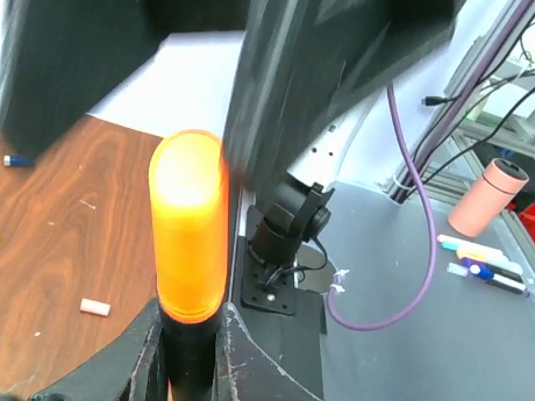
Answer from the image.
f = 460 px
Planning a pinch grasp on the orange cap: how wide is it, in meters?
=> 0.015 m.
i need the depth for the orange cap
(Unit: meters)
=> 0.083 m.
